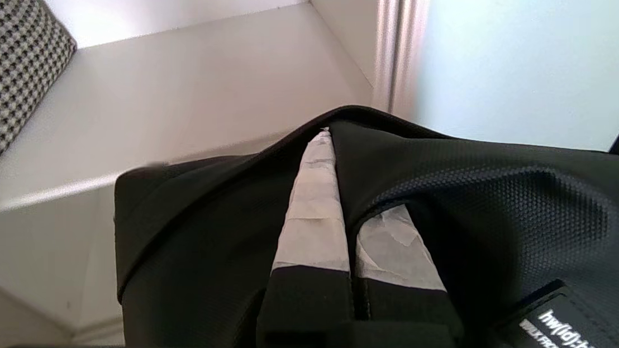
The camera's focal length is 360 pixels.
The spot at (101, 246) — depth?
38.9 inches
The spot at (53, 322) — depth?
32.0 inches
The spot at (13, 279) — depth?
28.4 inches
The spot at (30, 323) — depth?
29.1 inches
